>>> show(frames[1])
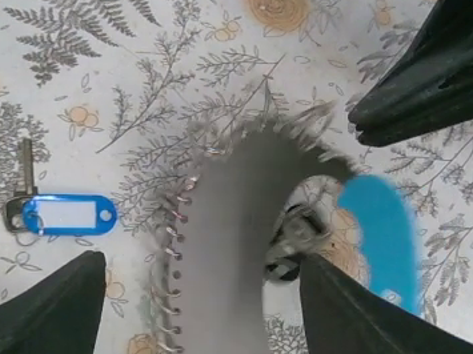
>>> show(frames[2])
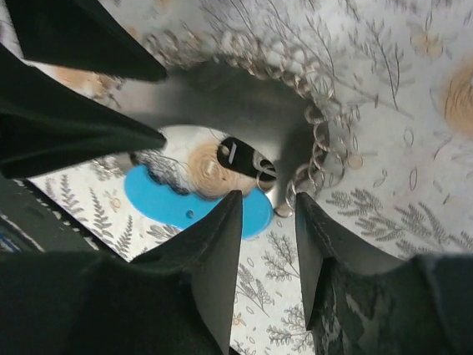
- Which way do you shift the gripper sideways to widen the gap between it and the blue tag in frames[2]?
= right
